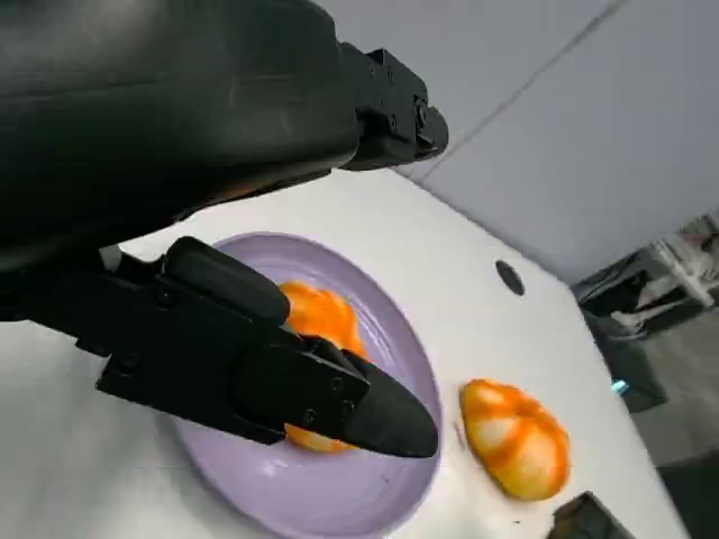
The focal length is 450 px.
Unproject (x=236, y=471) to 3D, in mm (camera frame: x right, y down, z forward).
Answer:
(-65, 102, 223)

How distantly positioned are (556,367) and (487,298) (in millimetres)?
119

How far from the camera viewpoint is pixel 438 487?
0.999 ft

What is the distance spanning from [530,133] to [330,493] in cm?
46.7

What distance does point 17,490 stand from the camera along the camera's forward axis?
6.82 inches

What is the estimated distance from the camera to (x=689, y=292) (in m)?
1.14

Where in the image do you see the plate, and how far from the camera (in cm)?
(338,494), 25.1 cm

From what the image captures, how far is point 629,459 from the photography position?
19.61 inches

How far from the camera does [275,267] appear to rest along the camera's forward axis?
32.6 cm

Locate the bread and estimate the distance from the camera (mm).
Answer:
[317, 318], 259 mm

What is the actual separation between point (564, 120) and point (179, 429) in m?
0.52

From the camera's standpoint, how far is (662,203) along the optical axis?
61.5 cm

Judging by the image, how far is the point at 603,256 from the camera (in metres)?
0.69

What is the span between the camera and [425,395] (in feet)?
1.06

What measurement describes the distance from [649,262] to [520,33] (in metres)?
0.85

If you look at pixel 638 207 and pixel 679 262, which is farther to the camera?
pixel 679 262

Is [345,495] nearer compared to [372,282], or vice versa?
[345,495]

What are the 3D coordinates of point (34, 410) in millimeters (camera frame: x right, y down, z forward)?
(-145, 61, 191)

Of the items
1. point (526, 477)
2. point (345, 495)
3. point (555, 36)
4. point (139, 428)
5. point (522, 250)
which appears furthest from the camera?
point (522, 250)
